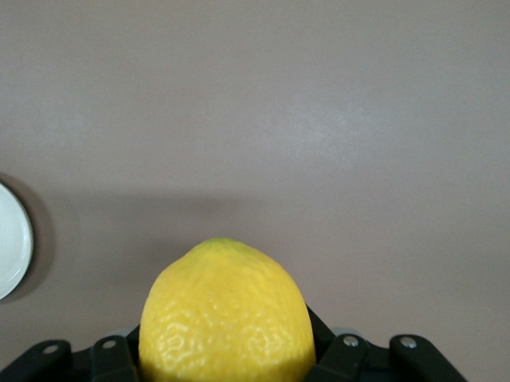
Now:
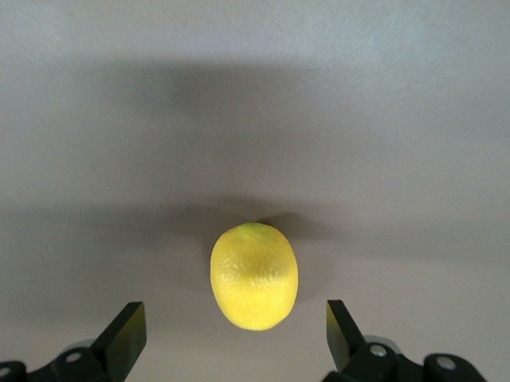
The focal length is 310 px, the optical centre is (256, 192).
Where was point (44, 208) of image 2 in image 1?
[170, 201]
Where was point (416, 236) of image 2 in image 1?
[376, 207]
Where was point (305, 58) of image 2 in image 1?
[313, 120]
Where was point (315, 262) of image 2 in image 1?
[325, 226]
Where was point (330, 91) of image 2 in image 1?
[325, 134]
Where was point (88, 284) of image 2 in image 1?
[186, 253]
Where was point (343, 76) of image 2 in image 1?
[330, 127]
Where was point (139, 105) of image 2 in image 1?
[234, 143]
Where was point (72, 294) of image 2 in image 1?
[174, 261]
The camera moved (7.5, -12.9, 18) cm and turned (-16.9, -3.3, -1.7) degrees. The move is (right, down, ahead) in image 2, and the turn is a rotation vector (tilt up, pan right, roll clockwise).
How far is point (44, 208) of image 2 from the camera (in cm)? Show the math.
In image 1: (170, 201)
Lens distortion: small
With the camera's turn undone = (170, 201) rotated by (16.9, 3.3, 1.7) degrees = (187, 106)
Disparity in x = 187 − 44 = 143 px
Pixels from centre = 187 − 256 = -69 px
Depth = (focal length × move right − pixels from centre × move ahead) ÷ disparity = (310 × 7.5 − (-69) × 18) ÷ 143 = (2325 − (-1242)) ÷ 143 = 3567 ÷ 143 = 24.9 cm
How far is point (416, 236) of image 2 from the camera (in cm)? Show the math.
In image 1: (376, 207)
Lens distortion: small
With the camera's turn undone = (376, 207) rotated by (16.9, 3.3, 1.7) degrees = (402, 117)
Disparity in y = 117 − 236 = -119 px
Pixels from centre = 117 − 192 = -75 px
Depth = (focal length × move down − pixels from centre × move ahead) ÷ disparity = (310 × (-12.9) − (-75) × 18) ÷ (-119) = (-3999 − (-1350)) ÷ (-119) = -2649 ÷ (-119) = 22.3 cm
